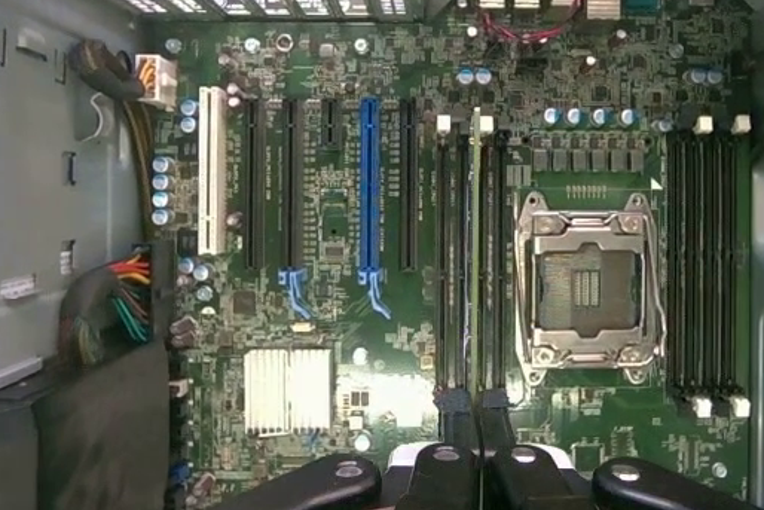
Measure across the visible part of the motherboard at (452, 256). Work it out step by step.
True span: about 30.3 cm
Opposite edges: (179, 265), (746, 247)
Apparent span = sqrt((746 - 179)^2 + (265 - 247)^2) = 567 px
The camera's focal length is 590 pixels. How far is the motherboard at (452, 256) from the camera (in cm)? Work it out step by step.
Distance from the camera = focal length * true span / apparent span = 590 * 30.3 / 567 = 31.5 cm
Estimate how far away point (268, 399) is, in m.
0.303
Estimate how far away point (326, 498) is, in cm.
8.3
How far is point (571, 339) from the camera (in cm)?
31.0
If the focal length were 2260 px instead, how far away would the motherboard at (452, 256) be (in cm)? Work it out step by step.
Distance from the camera = focal length * true span / apparent span = 2260 * 30.3 / 567 = 120.8 cm
